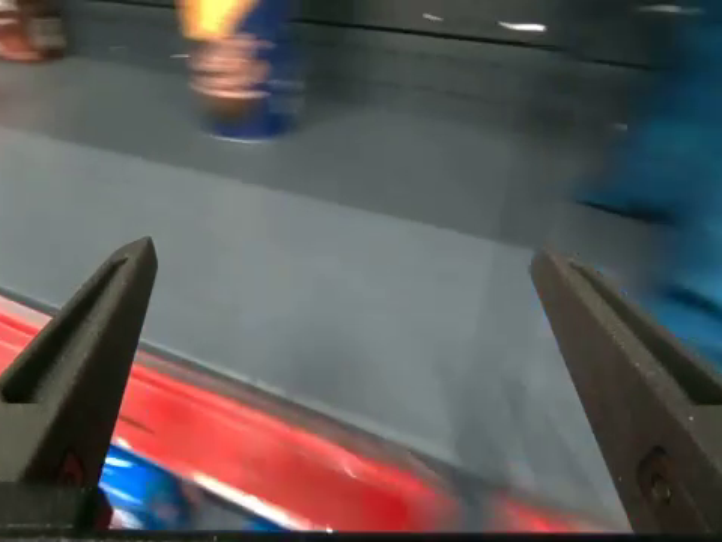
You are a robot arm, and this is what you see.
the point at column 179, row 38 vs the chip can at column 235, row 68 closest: the chip can at column 235, row 68
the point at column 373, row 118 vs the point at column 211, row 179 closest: the point at column 211, row 179
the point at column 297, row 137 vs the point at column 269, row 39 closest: the point at column 269, row 39
